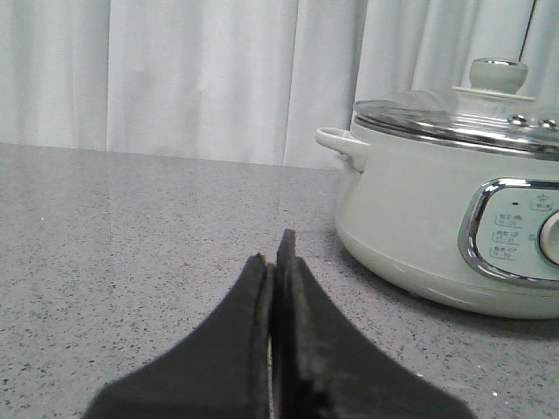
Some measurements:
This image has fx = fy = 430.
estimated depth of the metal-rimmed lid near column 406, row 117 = 332 mm
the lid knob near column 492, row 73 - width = 26 mm
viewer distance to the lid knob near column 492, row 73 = 367 mm
